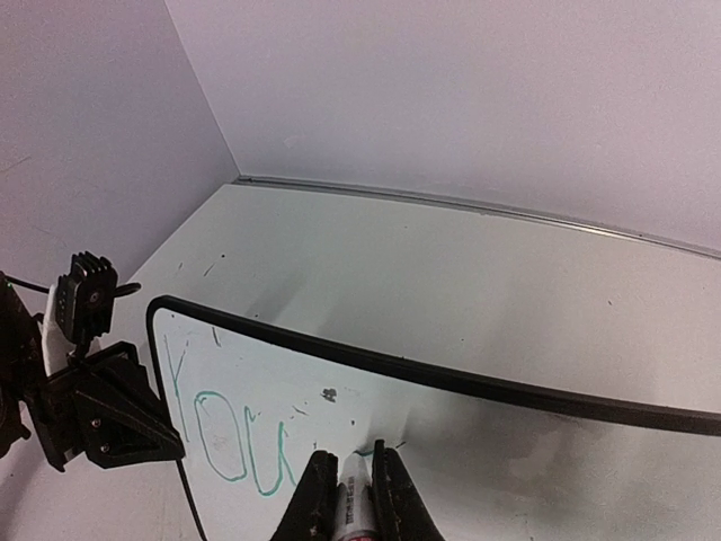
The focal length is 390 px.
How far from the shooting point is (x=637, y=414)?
0.081 metres

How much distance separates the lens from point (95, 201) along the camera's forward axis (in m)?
0.496

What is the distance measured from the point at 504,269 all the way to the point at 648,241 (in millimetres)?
193

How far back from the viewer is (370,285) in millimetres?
419

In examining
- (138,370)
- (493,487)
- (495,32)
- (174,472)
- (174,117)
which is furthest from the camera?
(174,117)

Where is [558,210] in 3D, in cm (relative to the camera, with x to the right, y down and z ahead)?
(25.9, -7.8, 43.8)

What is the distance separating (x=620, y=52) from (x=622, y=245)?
0.208 m

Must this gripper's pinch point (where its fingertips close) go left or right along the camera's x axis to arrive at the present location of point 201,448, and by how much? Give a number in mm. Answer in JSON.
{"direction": "left", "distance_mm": 86}

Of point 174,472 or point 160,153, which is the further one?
point 160,153

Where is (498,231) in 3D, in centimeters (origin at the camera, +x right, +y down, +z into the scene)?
(16.9, -4.7, 42.7)

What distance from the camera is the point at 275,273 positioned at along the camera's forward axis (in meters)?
0.473

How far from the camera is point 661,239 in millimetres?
361

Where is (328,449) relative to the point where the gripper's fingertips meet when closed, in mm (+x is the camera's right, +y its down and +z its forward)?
(-11, 17, 46)

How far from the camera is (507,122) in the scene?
1.307 feet

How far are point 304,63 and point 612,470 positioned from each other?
1.772ft

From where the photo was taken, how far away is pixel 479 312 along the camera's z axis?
35.7cm

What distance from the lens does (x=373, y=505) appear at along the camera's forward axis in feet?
0.235

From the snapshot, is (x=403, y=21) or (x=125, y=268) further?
(x=125, y=268)

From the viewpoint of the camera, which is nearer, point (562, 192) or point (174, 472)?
point (174, 472)

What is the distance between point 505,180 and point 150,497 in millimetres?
530

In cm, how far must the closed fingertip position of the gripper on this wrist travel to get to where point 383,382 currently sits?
3.2

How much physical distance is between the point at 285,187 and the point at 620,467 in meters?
0.622

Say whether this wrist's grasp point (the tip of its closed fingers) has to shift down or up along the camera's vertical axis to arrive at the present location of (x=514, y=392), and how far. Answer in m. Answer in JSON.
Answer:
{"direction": "up", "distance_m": 0.017}

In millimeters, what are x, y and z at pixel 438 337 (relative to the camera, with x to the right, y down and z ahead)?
(80, 60, 351)

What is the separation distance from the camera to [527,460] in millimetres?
100

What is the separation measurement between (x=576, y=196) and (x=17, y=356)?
0.581 meters

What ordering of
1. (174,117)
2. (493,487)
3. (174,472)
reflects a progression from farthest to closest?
(174,117)
(174,472)
(493,487)
